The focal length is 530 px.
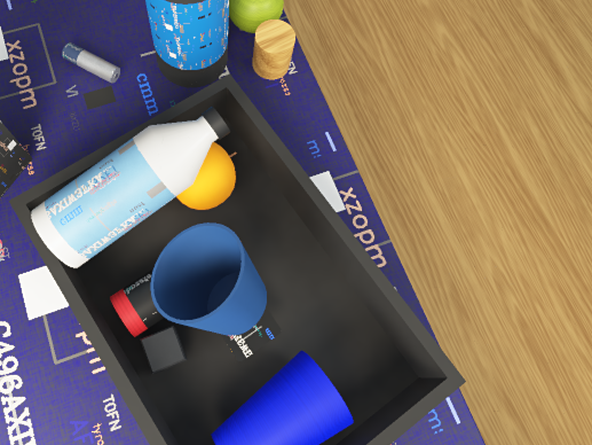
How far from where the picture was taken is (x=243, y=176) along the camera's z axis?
60.5cm

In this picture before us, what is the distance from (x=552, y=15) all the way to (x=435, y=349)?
165.4cm

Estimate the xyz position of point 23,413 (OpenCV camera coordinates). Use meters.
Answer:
(-0.268, 0.188, 0.509)

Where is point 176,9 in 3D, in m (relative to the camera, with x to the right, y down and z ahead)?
(-0.114, -0.205, 0.490)

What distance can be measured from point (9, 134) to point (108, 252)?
15.9 cm

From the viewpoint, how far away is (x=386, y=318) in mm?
551

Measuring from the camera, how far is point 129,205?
1.511 feet

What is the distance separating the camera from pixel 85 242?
460 mm

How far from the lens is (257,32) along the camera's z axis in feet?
1.97

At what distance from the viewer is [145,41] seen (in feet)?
2.10

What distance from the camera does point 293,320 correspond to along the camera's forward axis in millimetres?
570

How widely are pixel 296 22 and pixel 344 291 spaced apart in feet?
4.17

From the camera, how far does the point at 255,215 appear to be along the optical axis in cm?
59.5
